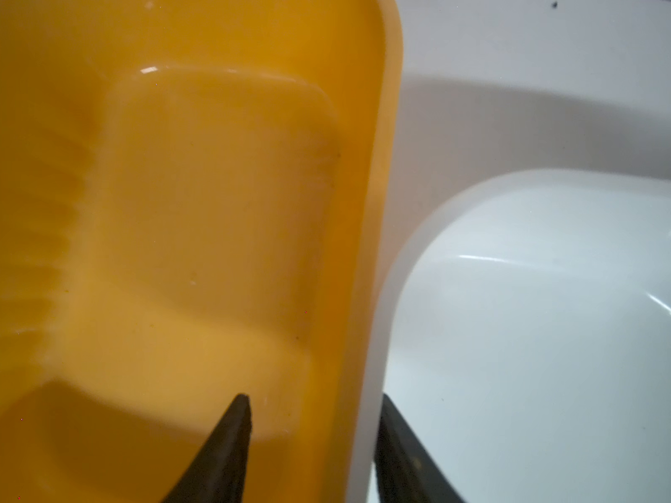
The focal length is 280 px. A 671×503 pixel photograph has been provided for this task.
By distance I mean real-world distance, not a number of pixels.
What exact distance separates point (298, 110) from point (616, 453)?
0.21 meters

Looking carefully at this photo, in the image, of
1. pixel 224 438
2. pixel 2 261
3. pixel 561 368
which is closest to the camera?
pixel 224 438

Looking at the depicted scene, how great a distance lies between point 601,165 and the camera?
0.15 metres

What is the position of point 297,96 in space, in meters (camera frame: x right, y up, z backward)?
(-0.022, 0.081, -0.154)

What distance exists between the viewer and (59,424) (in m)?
0.14

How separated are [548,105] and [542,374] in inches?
5.01

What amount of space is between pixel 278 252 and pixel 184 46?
0.380 feet

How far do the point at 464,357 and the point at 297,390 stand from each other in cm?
8.2

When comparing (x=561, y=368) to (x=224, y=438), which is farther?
(x=561, y=368)

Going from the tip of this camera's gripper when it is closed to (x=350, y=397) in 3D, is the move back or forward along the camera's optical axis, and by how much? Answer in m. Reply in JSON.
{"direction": "back", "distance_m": 0.019}

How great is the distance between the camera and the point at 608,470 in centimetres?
14.0

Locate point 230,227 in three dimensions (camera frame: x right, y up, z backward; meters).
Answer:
(-0.057, 0.012, -0.148)

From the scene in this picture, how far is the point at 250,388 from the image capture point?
0.14 m

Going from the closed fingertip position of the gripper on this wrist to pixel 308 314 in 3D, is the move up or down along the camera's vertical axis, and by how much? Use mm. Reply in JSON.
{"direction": "up", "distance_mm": 19}

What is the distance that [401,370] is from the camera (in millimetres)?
143

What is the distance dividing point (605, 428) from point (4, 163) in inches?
11.23

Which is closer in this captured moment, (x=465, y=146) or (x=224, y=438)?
(x=224, y=438)

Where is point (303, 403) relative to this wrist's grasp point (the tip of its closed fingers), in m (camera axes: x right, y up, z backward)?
(-0.006, -0.021, -0.045)

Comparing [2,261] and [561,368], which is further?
[561,368]

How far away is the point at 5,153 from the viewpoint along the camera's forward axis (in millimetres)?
106

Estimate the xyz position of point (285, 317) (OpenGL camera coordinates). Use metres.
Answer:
(-0.026, -0.031, -0.144)

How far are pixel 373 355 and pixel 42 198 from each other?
6.43 inches

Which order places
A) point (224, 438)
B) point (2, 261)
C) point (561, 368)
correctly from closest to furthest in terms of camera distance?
point (224, 438)
point (2, 261)
point (561, 368)

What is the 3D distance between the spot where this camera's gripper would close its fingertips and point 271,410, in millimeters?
56

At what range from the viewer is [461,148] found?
0.509ft

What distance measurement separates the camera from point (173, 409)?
0.14 meters

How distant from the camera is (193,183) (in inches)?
5.88
